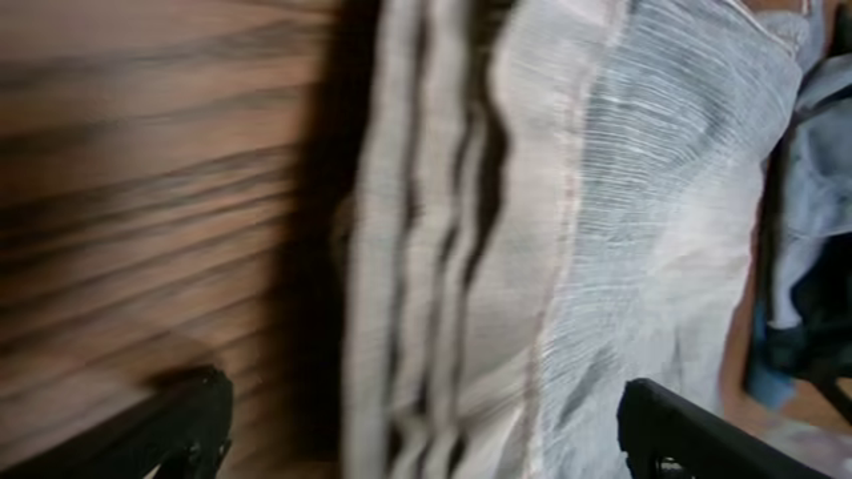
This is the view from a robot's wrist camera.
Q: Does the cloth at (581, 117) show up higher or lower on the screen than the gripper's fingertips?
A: higher
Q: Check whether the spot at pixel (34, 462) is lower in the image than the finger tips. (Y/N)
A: Y
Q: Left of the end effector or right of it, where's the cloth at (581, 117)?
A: right
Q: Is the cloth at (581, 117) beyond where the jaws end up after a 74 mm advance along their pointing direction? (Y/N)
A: N
